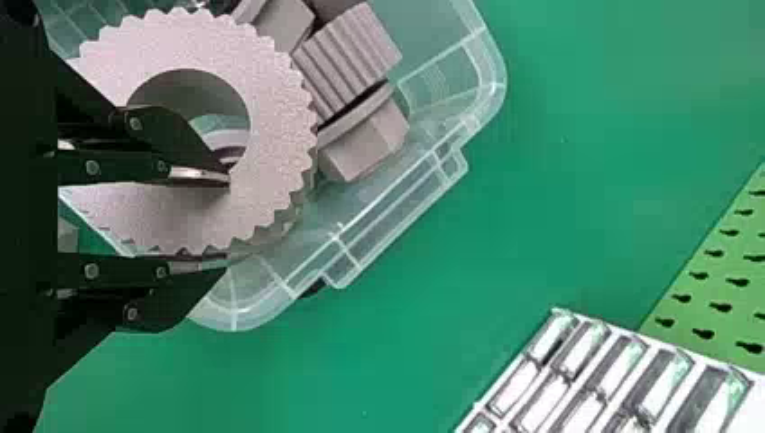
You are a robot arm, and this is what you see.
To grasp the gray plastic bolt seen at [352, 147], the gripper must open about 4.5 centimetres.
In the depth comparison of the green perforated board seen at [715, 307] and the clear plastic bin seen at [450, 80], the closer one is the clear plastic bin.
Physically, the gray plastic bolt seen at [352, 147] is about 8.0 centimetres in length.
